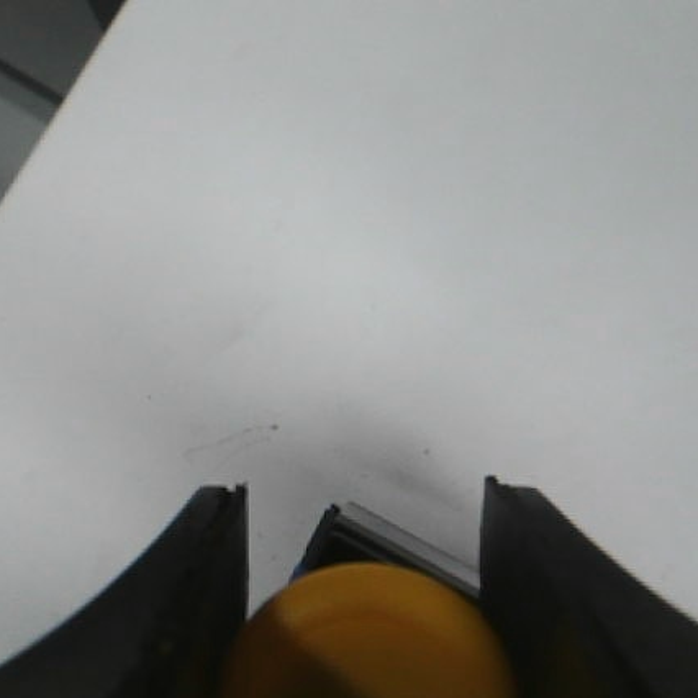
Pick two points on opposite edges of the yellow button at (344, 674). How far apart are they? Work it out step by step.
Actual span ~ 3.6 cm
Endpoints: (228, 674), (508, 674)
Span in pixels = 508 - 228 = 280 px
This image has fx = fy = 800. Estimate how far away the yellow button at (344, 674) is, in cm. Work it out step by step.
Depth = focal length * actual span / span in pixels = 800 * 3.6 / 280 = 10.3 cm
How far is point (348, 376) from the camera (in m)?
0.210
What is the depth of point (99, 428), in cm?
20.5
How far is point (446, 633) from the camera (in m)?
0.104
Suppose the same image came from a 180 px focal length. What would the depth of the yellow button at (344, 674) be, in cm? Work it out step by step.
Depth = focal length * actual span / span in pixels = 180 * 3.6 / 280 = 2.3 cm
